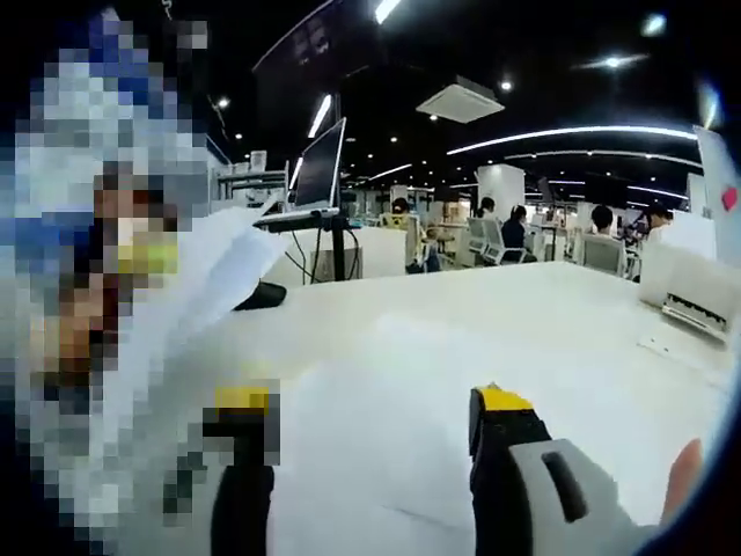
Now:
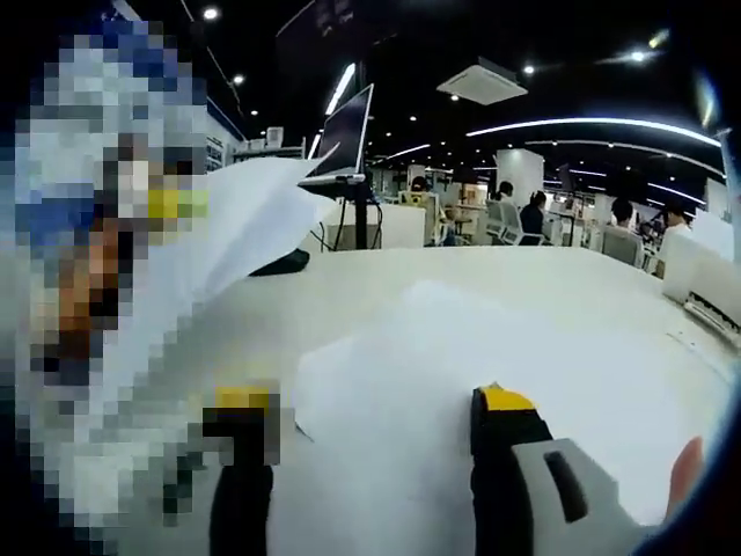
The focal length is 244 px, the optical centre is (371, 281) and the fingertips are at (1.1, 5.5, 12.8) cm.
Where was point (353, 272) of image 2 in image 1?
[330, 304]
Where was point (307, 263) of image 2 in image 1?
[284, 298]
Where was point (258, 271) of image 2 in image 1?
[239, 306]
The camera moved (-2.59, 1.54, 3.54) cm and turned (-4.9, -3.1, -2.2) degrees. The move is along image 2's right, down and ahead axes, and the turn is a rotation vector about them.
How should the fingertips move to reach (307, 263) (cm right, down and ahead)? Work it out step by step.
Same point in image 1: (284, 298)
Lens distortion: too large to triangulate
Depth ≈ 33.1 cm
Right of the camera ≈ -8.9 cm
Down from the camera ≈ -2.5 cm
Offset = (right, down, depth) − fingertips = (-8.9, -2.5, 33.1) − (1.1, 5.5, 12.8) = (-10.0, -8.0, 20.3) cm
Between the fingers? no
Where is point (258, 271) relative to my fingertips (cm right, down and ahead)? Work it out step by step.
Same point in image 1: (239, 306)
Lens distortion: too large to triangulate
Depth ≈ 30.4 cm
Right of the camera ≈ -15.2 cm
Down from the camera ≈ -1.3 cm
Offset = (right, down, depth) − fingertips = (-15.2, -1.3, 30.4) − (1.1, 5.5, 12.8) = (-16.3, -6.8, 17.6) cm
Between the fingers? no
